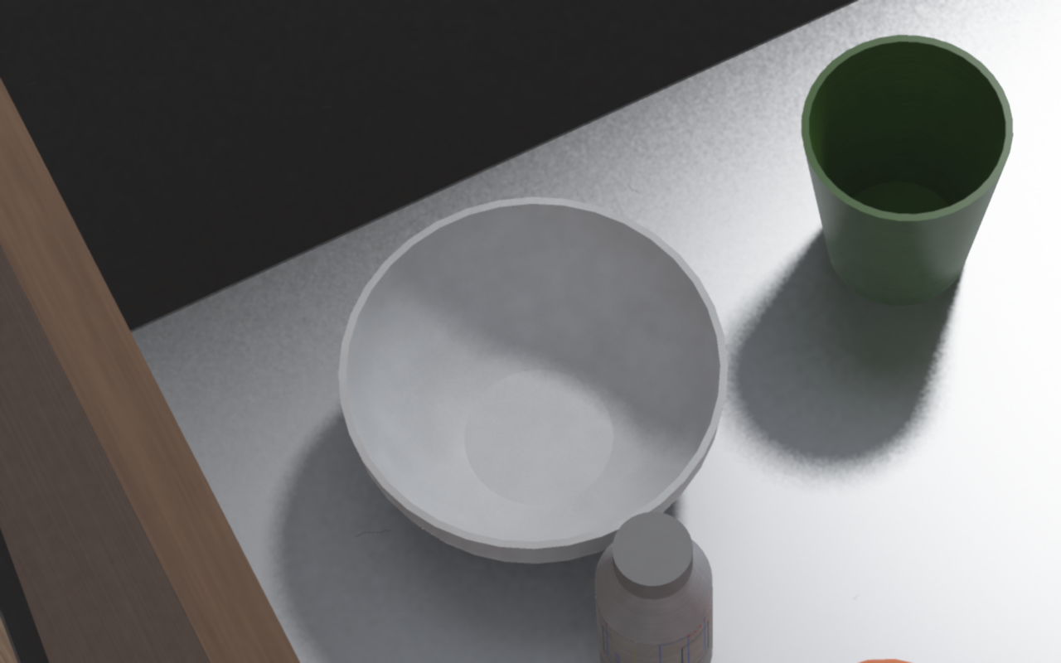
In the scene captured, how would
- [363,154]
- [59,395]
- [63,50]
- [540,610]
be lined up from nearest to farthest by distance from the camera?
1. [59,395]
2. [540,610]
3. [63,50]
4. [363,154]

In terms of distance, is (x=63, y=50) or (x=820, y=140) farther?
(x=63, y=50)

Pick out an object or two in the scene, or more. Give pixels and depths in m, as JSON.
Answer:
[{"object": "bottle", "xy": [654, 594], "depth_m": 1.656}]

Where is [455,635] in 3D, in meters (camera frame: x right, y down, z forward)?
(-0.030, 0.119, 1.750)

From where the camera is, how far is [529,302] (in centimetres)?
179.3

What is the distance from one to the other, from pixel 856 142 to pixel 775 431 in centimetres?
12.2

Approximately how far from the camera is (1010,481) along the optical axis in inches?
69.67

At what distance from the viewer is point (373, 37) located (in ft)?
6.739

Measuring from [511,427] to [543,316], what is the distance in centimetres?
4.8

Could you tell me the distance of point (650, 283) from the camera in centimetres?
176.8

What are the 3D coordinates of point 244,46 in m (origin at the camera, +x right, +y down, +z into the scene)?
(-0.129, -0.128, 2.006)

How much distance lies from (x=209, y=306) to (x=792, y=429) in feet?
0.800

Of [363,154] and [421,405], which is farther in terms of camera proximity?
[363,154]

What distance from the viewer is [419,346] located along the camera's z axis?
1780 millimetres

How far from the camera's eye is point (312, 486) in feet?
5.841

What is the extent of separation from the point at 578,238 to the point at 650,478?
0.100 m

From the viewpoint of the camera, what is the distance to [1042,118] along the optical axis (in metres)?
1.841

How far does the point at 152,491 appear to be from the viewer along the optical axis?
1138 mm
